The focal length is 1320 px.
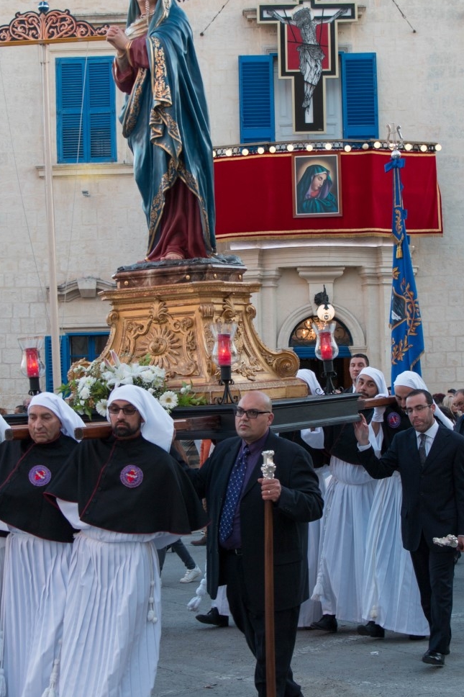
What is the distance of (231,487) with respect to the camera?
678 cm

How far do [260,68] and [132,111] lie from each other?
1084 cm

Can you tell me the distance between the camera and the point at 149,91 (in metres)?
9.73

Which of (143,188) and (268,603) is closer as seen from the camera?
(268,603)

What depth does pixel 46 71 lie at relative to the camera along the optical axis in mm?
17663

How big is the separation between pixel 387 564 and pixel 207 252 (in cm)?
261

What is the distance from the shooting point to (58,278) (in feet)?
66.3

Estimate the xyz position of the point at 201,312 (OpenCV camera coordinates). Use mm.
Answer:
(-212, -255, 9229)

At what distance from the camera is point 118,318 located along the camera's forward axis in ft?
31.7

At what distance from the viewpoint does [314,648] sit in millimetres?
9100

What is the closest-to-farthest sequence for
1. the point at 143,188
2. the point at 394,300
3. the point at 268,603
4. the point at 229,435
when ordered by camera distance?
the point at 268,603
the point at 229,435
the point at 143,188
the point at 394,300

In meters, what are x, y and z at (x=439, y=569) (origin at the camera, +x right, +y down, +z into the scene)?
(1.31, 1.39, 8.34)

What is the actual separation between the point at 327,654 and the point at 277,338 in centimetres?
1117

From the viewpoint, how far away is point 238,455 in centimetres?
685

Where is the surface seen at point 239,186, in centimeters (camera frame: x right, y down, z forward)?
(11, -243, 1975)

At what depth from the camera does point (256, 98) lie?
20290 mm

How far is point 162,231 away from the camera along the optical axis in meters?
9.82

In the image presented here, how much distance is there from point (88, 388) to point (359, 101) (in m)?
12.9

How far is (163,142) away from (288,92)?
11.1 meters

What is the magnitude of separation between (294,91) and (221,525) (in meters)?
14.4

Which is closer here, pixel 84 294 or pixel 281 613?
pixel 281 613

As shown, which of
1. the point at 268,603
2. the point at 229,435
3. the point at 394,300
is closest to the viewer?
the point at 268,603

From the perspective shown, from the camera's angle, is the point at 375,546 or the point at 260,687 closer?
the point at 260,687
